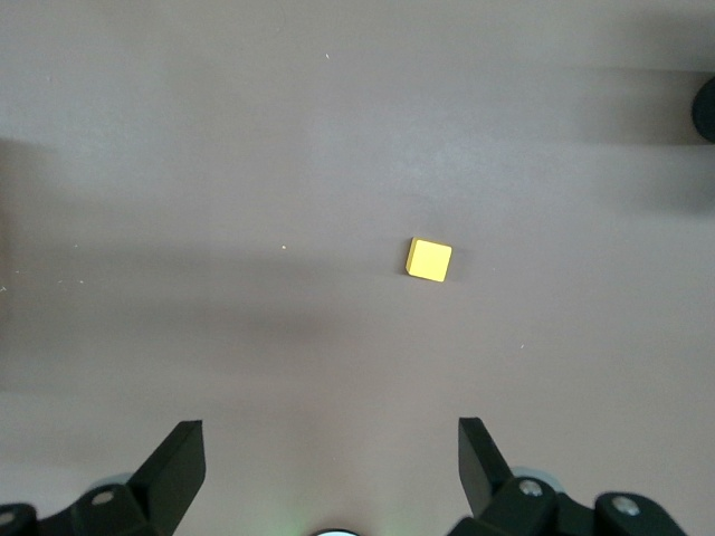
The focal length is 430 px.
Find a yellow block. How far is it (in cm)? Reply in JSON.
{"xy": [428, 259], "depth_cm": 59.4}
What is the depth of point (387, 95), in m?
0.60
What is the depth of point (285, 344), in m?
0.67
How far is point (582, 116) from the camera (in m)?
0.60
